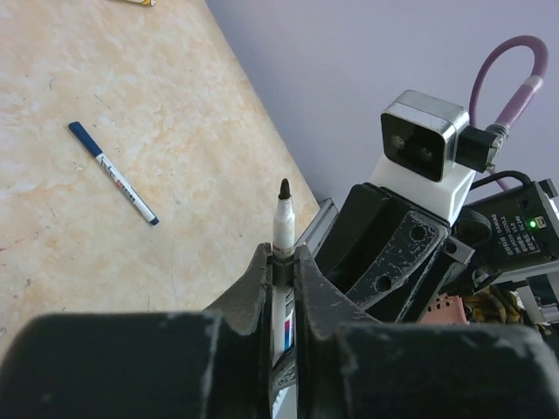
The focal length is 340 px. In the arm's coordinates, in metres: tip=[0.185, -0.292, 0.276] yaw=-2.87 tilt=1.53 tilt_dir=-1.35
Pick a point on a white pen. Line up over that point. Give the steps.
White pen: at (76, 128)
Going straight down, the gripper lands at: (51, 351)
Error right in the picture ≈ -0.065 m (measured parallel to the ground, though from here the point appears right of the landing spot)
Error up in the picture ≈ 0.213 m
Picture right, in the arm's axes = (cos(yaw), sin(yaw)) = (cos(-2.87), sin(-2.87)) = (-0.963, -0.268)
Picture up, in the arm's axes = (-sin(yaw), cos(yaw)) = (0.268, -0.963)
Move = error right × picture right + error up × picture up = -0.065 × (-0.963, -0.268) + 0.213 × (0.268, -0.963) = (0.120, -0.188) m
New position = tip + move = (0.185, -0.292) + (0.120, -0.188) = (0.305, -0.480) m
Length of the move = √(0.120² + (-0.188)²) = 0.223 m
Already lined up (within 0.02 m)? 0.223 ≥ 0.02, so no
